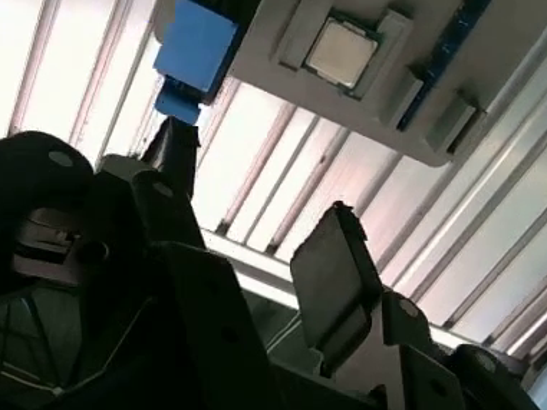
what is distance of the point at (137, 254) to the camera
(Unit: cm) Approx. 9.7 centimeters.
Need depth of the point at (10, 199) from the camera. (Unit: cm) Approx. 8.6 centimeters.
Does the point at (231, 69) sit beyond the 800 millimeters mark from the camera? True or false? False.
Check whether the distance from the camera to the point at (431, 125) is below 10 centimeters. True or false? False.
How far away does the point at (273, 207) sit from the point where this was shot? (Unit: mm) Approx. 409 millimeters.
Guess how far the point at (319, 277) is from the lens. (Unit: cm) Approx. 14.4 centimeters.
